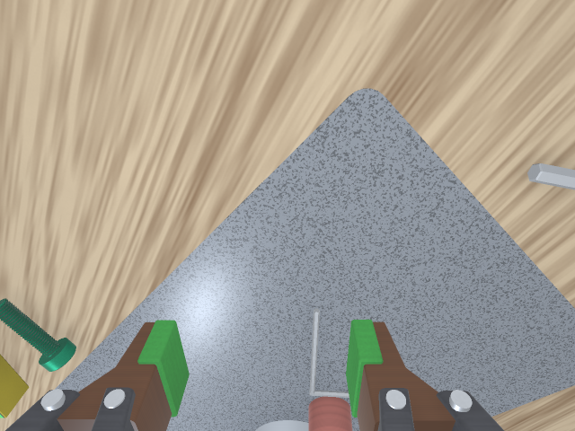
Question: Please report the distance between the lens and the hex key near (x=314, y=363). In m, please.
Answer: Depth: 0.213 meters.

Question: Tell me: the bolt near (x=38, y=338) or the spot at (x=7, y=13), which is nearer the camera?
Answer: The spot at (x=7, y=13).

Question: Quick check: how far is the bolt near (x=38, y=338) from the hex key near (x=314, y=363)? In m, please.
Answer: Roughly 0.169 meters in a straight line.

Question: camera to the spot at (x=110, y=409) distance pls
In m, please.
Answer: I'd say 0.078 meters.

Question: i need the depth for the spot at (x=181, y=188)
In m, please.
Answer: Roughly 0.157 meters from the viewpoint.

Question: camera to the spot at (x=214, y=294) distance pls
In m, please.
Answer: The camera is 0.191 meters from the spot at (x=214, y=294).

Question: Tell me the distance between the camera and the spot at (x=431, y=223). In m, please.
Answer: Roughly 0.158 meters.

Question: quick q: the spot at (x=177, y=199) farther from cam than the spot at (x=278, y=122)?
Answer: yes

